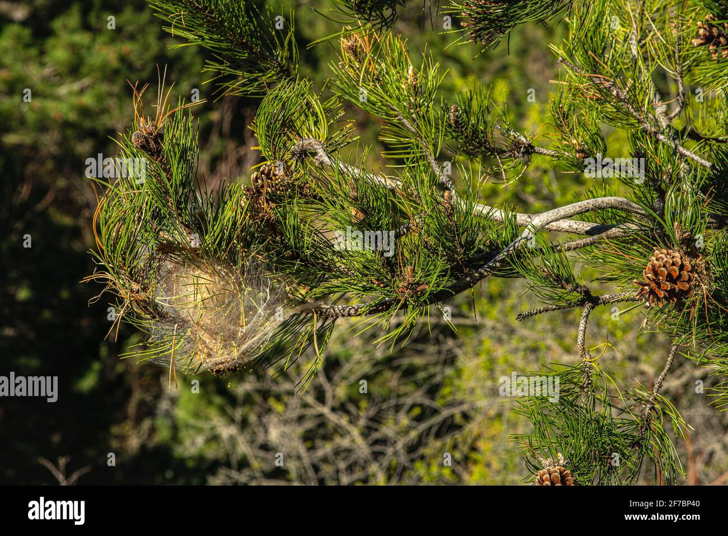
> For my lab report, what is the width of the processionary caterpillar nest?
Approx. 14.5 centimetres
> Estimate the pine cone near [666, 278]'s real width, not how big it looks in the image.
Approx. 5.2 centimetres
